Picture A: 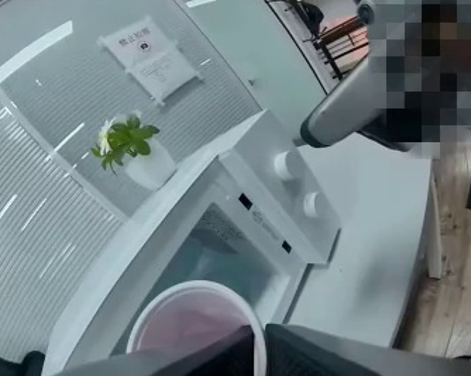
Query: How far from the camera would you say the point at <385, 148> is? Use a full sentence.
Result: The point at <385, 148> appears at a camera distance of 442mm.
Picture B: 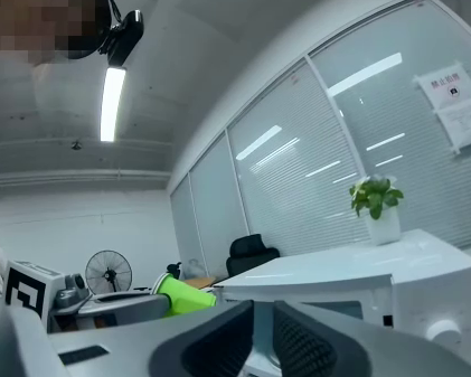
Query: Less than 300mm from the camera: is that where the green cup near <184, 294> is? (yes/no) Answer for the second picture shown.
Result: Yes
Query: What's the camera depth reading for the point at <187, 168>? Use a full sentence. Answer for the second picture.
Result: The camera sees the point at <187, 168> at a depth of 2744mm.
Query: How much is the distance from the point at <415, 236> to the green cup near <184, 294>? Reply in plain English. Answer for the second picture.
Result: Straight-line distance, the point at <415, 236> to the green cup near <184, 294>: 412mm.
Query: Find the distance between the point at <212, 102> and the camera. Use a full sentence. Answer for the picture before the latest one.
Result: The camera is separated from the point at <212, 102> by 1282mm.
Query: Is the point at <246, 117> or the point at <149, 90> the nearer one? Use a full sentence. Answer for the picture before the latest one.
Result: Checking the point at <246, 117> against the point at <149, 90>, the one with less depth is the point at <149, 90>.
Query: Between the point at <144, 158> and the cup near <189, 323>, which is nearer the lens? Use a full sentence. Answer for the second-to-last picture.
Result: Depth-wise, of the cup near <189, 323> and the point at <144, 158>, the nearer is the cup near <189, 323>.
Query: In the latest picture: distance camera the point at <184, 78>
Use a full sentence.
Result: Along the camera's viewing axis, the point at <184, 78> is 2535mm out.
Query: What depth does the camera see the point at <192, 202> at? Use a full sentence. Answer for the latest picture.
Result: The distance from the camera to the point at <192, 202> is 2569mm.
